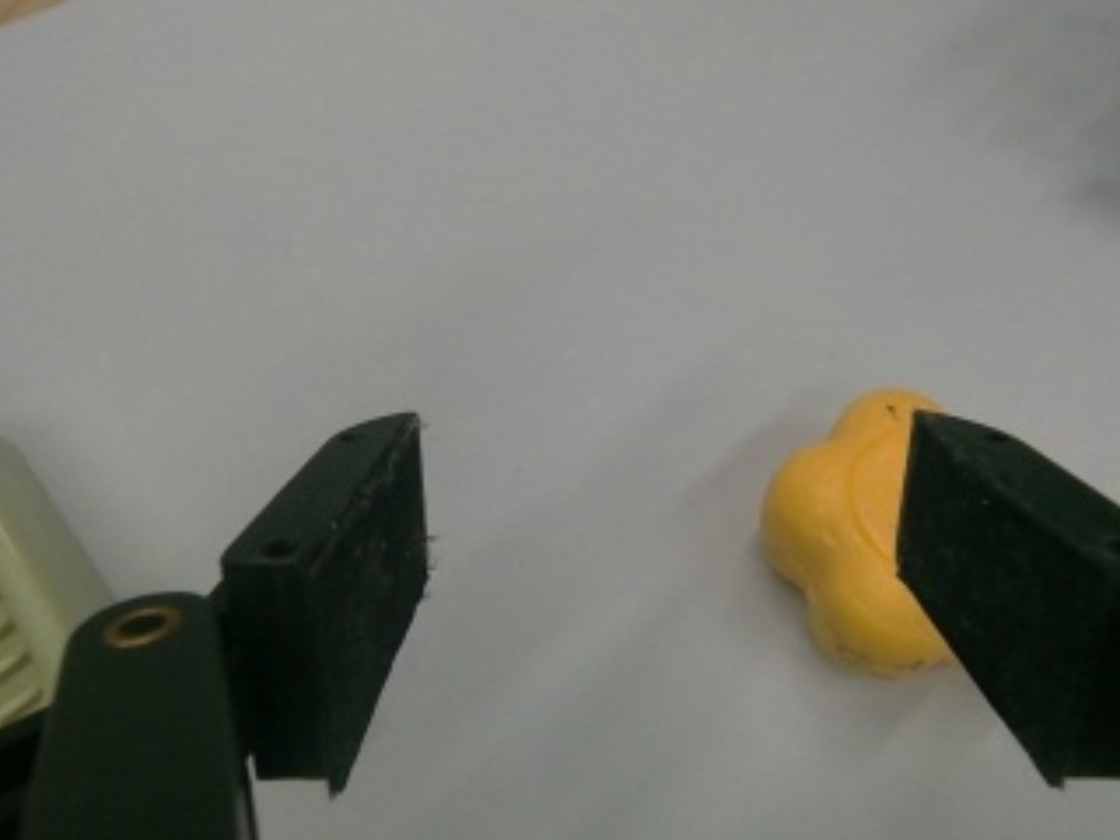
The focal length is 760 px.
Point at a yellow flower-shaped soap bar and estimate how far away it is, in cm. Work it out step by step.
Pixel: (834, 498)
Edges: (846, 413), (861, 668)
Size in the image = sqrt((861 - 846)^2 + (668 - 413)^2) = 255 px
Physical size: about 5.6 cm
Depth = focal length * physical size / size in the image = 760 * 5.6 / 255 = 16.7 cm
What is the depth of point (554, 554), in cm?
18.9
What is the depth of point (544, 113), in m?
0.281
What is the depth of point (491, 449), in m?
0.205
